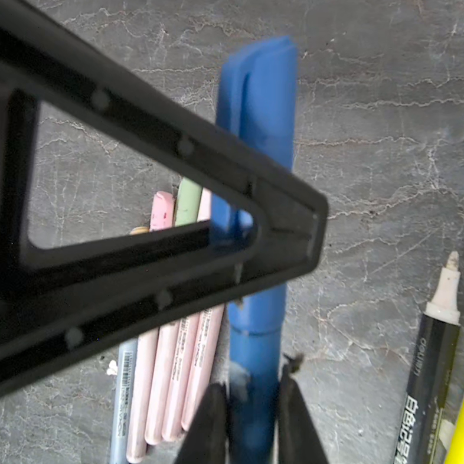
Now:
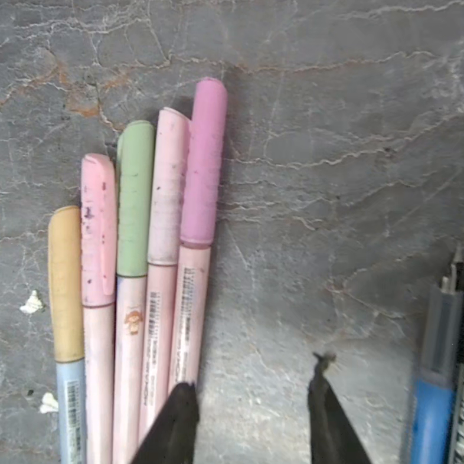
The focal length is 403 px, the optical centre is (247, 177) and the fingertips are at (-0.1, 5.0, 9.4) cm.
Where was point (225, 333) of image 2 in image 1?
[235, 338]
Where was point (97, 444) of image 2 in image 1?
[139, 402]
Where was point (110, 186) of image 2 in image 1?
[169, 216]
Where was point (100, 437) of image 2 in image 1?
[141, 398]
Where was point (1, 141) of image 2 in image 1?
[107, 176]
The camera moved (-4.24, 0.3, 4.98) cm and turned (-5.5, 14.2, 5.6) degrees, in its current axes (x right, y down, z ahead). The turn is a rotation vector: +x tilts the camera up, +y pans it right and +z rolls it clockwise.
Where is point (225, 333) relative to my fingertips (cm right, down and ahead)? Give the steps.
Same point in image 1: (235, 338)
Lens distortion: small
Corrected for the turn = (235, 338) rotated by (5.5, -14.2, -5.6) degrees = (149, 304)
Parallax in x = 149 - 225 = -76 px
Pixels from centre = 149 - 247 = -98 px
Depth = (focal length · move right - pixels from centre · move ahead) / parallax = (403 · (-4.24) - (-98) · 4.98) / (-76) = (-1708.72 - (-488.04)) / (-76) = -1220.68 / (-76) = 16.1 cm
Right of the camera ≈ -0.9 cm
Down from the camera ≈ 5.9 cm
From the fingertips = (right, down, depth) - fingertips = (-0.9, 5.9, 16.1) - (-0.1, 5.0, 9.4) = (-0.8, 0.9, 6.7) cm
Between the fingers? no
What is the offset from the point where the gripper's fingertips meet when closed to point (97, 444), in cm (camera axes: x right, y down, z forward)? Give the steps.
Same point in image 1: (139, 402)
Lens distortion: small
Corrected for the turn = (139, 402) rotated by (5.5, -14.2, -5.6) degrees = (54, 387)
Parallax in y = 387 - 444 = -57 px
Pixels from centre = 387 - 177 = 210 px
Depth = (focal length · move down - pixels from centre · move ahead) / parallax = (403 · 0.3 - 210 · 4.98) / (-57) = (120.9 - 1045.8) / (-57) = -924.9 / (-57) = 16.2 cm
Right of the camera ≈ -6.1 cm
Down from the camera ≈ 10.0 cm
From the fingertips = (right, down, depth) - fingertips = (-6.1, 10.0, 16.2) - (-0.1, 5.0, 9.4) = (-6.0, 5.0, 6.8) cm
Between the fingers? no
